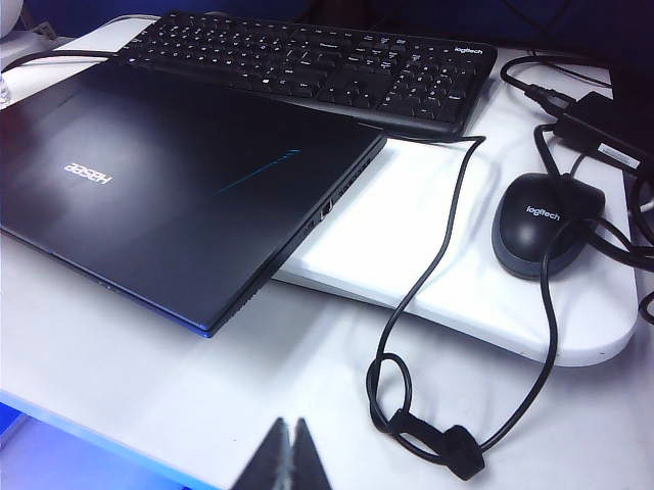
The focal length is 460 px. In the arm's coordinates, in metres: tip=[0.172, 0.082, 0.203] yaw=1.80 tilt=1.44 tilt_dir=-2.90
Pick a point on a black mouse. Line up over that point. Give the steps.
Black mouse: pixel (544, 225)
Spot straight below the gripper: below the image
Error right in the image ≈ 0.131 m
Error up in the image ≈ 0.183 m
Image right, in the arm's axes = (cos(yaw), sin(yaw)) = (cos(1.80), sin(1.80)) = (-0.227, 0.974)
Image up, in the arm's axes = (-sin(yaw), cos(yaw)) = (-0.974, -0.227)
Move = error right × image right + error up × image up = 0.131 × (-0.227, 0.974) + 0.183 × (-0.974, -0.227) = (-0.208, 0.086) m
Target = tip + move = (0.172, 0.082) + (-0.208, 0.086) = (-0.036, 0.168) m
Distance to move = √((-0.208)² + 0.086²) = 0.225 m
Already lined up (within 0.02 m)? 0.225 ≥ 0.02, so no
